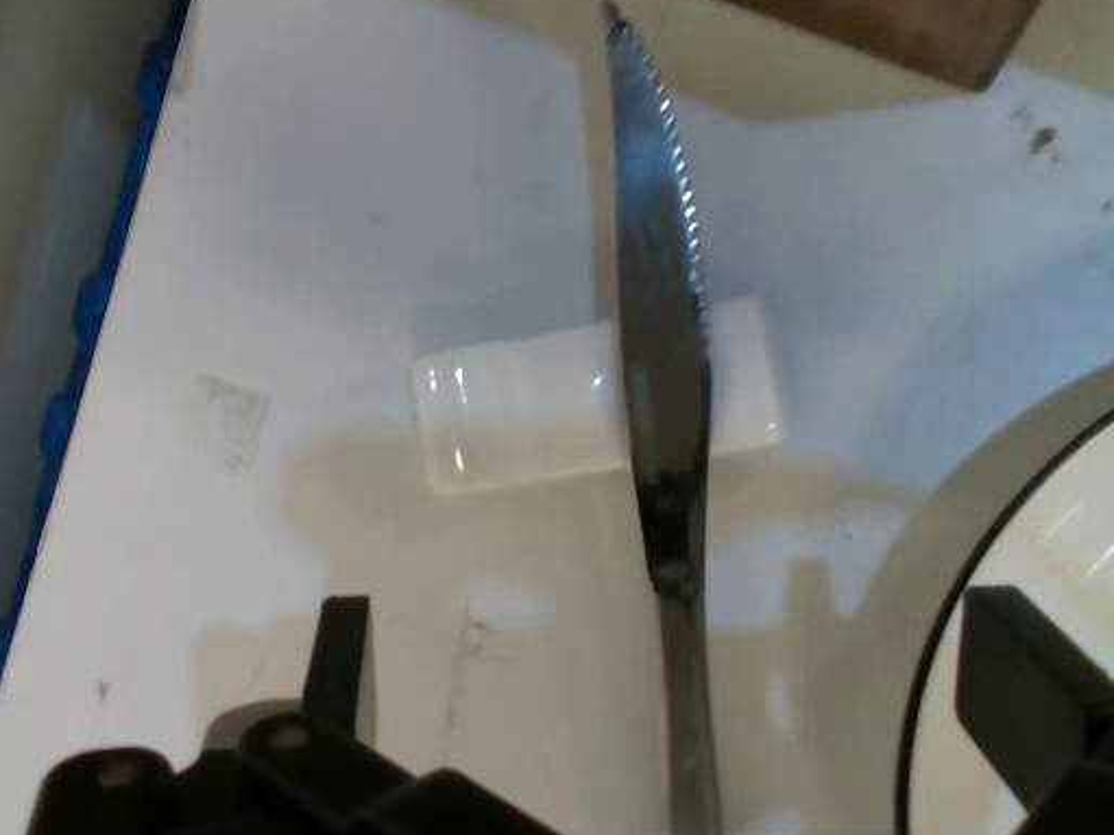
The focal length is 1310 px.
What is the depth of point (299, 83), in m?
0.304
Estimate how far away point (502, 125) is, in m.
0.291
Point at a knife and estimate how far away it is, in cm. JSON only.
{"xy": [666, 369], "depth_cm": 25.9}
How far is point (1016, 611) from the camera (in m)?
0.158
